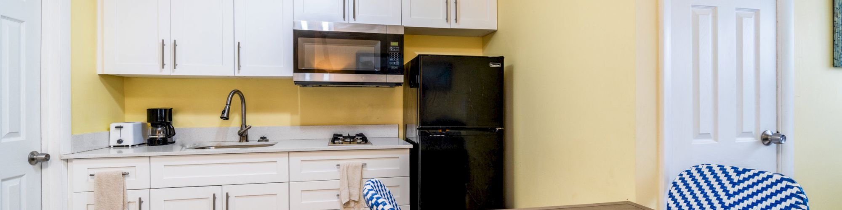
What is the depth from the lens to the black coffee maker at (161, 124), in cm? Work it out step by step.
Edge pixels: (160, 107), (160, 145)
True span across the line of sight ≈ 24.3 cm
Span in pixels = 145 − 107 = 38 px
Focal length ≈ 410 px
Depth = focal length × true span / span in pixels = 410 × 24.3 / 38 = 262.2 cm
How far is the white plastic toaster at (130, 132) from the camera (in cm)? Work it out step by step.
Edge pixels: (108, 134), (147, 133)
True span across the line of sight ≈ 24.0 cm
Span in pixels = √((147 − 108)² + (134 − 133)²) = 39 px
Depth = focal length × true span / span in pixels = 410 × 24.0 / 39 = 252.3 cm
